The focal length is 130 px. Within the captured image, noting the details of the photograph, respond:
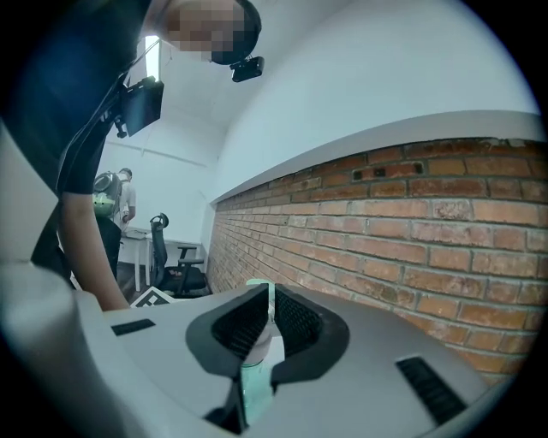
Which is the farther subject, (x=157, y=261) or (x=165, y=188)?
(x=165, y=188)

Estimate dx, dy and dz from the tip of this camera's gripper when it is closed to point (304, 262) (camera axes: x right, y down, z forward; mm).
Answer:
(143, 109, 392)

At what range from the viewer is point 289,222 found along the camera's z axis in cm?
61.3

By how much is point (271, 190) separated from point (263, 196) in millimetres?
100

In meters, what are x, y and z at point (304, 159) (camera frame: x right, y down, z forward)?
(0.127, -0.235, 0.449)

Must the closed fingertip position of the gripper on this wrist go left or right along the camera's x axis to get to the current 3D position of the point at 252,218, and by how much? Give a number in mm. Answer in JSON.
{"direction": "left", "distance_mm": 130}

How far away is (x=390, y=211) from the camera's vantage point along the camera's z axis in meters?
0.281

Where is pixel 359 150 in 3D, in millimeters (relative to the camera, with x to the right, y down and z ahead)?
(273, -219, 322)

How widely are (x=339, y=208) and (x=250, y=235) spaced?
0.657m

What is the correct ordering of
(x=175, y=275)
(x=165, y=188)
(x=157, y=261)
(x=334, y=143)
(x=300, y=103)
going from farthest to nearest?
(x=165, y=188)
(x=175, y=275)
(x=157, y=261)
(x=300, y=103)
(x=334, y=143)

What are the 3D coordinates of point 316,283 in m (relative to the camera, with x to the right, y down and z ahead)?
(0.168, 0.226, 0.432)

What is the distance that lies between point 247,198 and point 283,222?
0.552m

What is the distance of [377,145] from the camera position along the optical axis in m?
0.272

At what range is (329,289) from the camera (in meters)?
0.387

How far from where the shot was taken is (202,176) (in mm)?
2153

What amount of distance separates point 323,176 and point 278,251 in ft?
1.343

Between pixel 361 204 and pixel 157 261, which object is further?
pixel 157 261

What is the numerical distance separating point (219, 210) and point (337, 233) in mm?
1873

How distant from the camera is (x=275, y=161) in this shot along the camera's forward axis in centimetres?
55.0

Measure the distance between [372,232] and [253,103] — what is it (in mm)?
1773

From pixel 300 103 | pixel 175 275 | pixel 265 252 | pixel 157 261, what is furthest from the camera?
pixel 175 275

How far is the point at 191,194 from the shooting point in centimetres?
204.2

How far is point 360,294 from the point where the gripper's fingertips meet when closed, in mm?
368

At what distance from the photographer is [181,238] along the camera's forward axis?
1.908 metres

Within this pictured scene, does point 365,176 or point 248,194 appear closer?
point 365,176

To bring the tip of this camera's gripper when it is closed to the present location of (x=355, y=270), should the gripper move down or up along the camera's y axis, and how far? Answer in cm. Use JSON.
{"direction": "down", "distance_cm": 9.3}

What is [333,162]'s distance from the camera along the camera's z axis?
458mm
